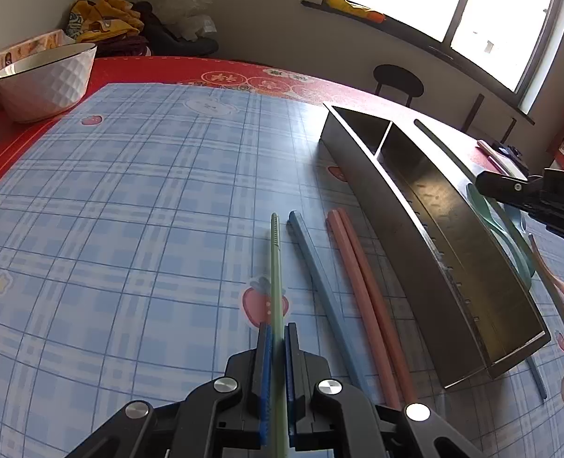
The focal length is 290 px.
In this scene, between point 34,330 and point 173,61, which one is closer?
point 34,330

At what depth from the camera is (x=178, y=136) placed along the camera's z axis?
0.811 ft

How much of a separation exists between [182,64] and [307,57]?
853mm

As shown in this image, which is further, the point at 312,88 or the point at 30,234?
the point at 312,88

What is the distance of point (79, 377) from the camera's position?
0.299 feet

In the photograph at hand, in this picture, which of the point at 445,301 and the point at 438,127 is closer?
the point at 445,301

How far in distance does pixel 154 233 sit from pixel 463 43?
70.44 inches

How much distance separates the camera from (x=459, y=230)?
217 mm

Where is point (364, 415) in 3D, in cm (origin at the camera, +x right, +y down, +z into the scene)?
(2.1, 4.5, 5.8)

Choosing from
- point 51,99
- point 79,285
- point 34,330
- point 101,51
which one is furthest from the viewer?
point 101,51

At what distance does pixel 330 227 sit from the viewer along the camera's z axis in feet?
0.659

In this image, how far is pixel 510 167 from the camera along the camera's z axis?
531 millimetres

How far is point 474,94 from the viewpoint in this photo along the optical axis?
1184 millimetres

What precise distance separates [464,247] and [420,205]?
65 millimetres

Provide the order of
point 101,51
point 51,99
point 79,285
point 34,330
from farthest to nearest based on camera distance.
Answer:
point 101,51 > point 51,99 > point 79,285 > point 34,330

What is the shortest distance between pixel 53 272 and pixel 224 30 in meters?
1.242

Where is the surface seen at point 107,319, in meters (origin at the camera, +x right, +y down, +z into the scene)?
(-0.085, 0.042, 0.115)

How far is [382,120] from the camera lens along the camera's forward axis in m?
0.306

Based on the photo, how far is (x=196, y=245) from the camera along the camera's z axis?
16.1 cm

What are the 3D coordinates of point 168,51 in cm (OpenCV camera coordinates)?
(-36.8, -60.1, 77.0)

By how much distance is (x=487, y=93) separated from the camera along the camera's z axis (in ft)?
3.824

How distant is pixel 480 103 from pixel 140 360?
5.872ft

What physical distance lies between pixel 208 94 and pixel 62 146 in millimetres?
199
